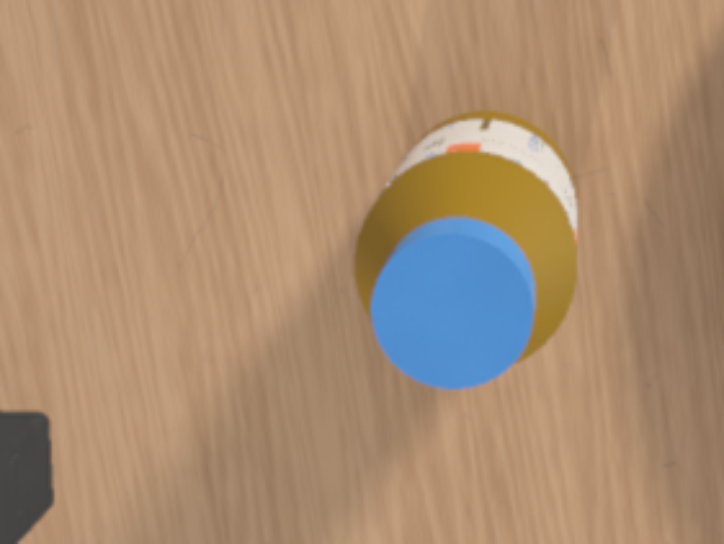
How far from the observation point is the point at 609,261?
1.081 ft

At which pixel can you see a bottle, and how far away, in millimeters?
[470,251], 233 millimeters

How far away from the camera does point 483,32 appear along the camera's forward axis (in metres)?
0.319

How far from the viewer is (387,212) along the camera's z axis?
258 mm

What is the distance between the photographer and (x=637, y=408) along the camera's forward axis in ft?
1.112

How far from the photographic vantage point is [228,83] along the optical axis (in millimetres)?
333

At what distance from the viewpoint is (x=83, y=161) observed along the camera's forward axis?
345 mm

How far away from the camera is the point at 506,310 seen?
23.5 centimetres

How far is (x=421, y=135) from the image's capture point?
329 mm

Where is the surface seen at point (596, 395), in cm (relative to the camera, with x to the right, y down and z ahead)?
(6.3, 3.3, 34.0)
